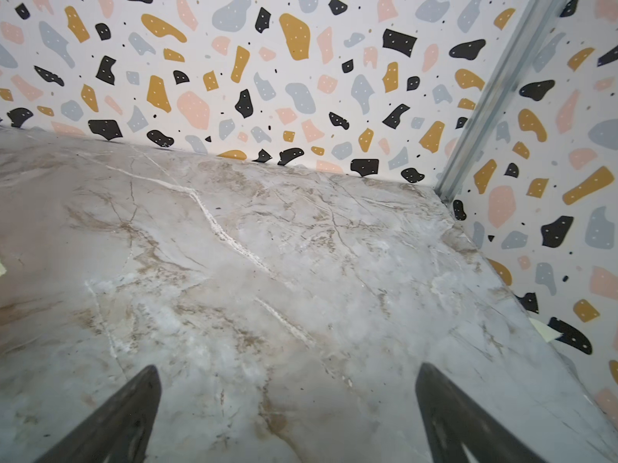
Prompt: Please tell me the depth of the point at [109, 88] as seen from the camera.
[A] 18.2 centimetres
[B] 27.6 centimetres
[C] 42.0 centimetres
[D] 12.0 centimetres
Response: C

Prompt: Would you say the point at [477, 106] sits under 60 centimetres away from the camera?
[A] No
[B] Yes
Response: B

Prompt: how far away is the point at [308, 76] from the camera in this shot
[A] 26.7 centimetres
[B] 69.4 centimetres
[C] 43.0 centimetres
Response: C

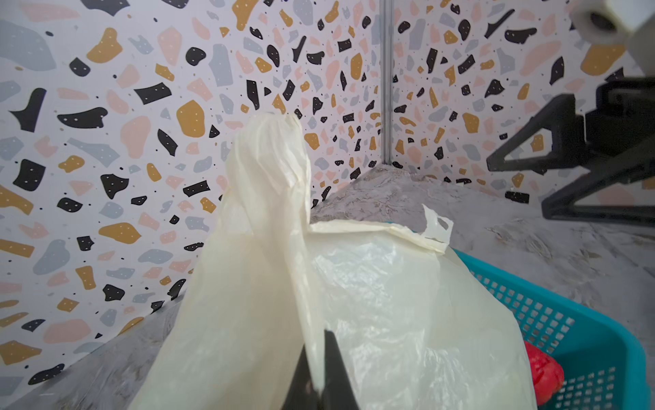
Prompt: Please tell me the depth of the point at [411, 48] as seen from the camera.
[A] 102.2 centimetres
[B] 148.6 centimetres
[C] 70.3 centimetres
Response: C

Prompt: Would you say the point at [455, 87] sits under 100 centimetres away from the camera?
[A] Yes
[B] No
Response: A

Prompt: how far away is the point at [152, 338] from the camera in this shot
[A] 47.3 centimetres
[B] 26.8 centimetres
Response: A

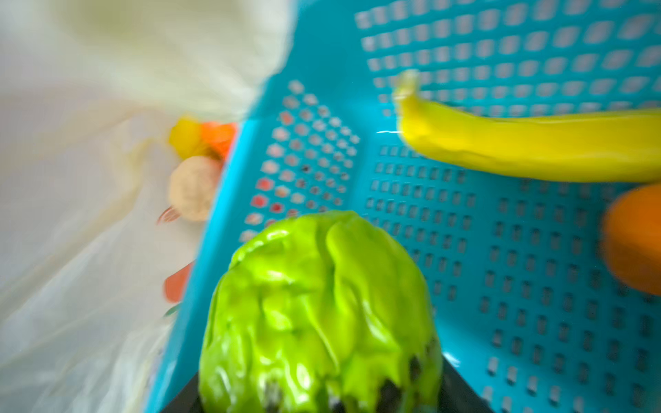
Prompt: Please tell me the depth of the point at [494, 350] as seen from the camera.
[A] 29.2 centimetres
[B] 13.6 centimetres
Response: B

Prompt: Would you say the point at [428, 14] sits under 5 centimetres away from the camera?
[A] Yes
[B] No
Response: B

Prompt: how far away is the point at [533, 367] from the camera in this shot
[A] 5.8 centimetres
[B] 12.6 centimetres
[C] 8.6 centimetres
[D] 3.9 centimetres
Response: B

